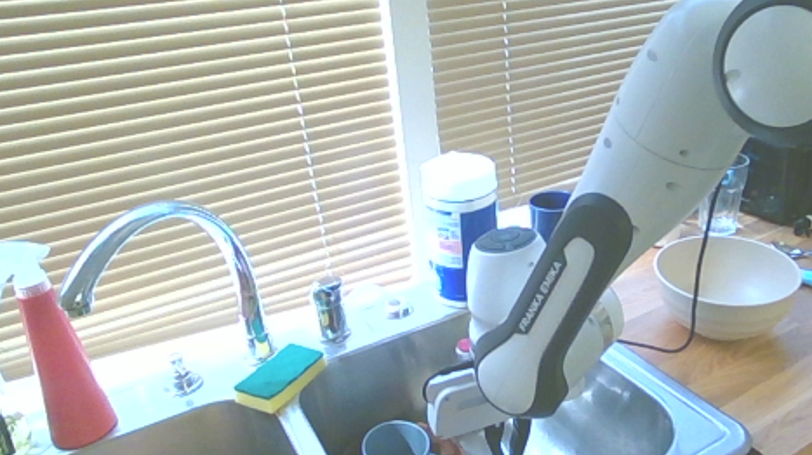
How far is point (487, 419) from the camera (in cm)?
82.8
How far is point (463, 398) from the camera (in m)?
0.800
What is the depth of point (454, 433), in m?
0.818
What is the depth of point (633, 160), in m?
0.540
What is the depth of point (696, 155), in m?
0.520
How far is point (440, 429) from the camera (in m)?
0.807
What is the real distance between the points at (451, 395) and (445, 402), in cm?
1.0
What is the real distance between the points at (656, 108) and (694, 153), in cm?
4.5
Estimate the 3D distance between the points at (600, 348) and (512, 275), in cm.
11.6
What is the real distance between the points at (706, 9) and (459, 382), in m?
0.500
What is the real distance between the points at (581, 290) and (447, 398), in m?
0.295
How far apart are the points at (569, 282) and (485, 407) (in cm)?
31.0
